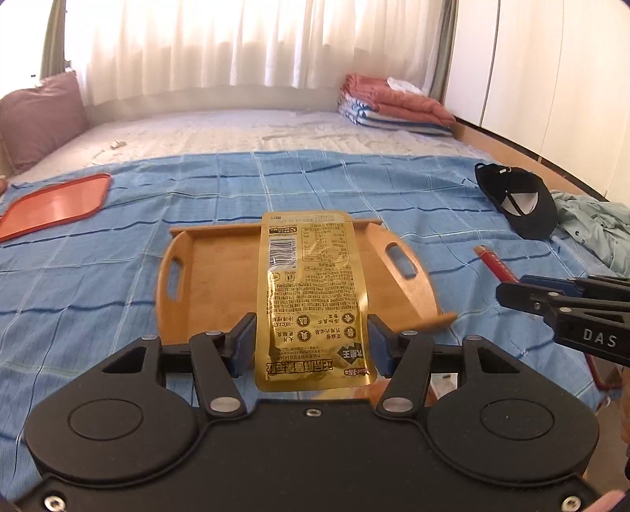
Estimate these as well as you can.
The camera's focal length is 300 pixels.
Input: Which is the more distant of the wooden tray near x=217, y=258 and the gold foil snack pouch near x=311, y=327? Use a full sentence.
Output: For the wooden tray near x=217, y=258 versus the gold foil snack pouch near x=311, y=327, the deeper object is the wooden tray.
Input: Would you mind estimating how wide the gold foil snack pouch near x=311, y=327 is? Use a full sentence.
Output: The width across the gold foil snack pouch near x=311, y=327 works out to 2.3 inches.
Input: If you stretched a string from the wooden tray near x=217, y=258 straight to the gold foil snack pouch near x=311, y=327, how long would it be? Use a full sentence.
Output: A string stretched from the wooden tray near x=217, y=258 to the gold foil snack pouch near x=311, y=327 would measure 12.4 inches.
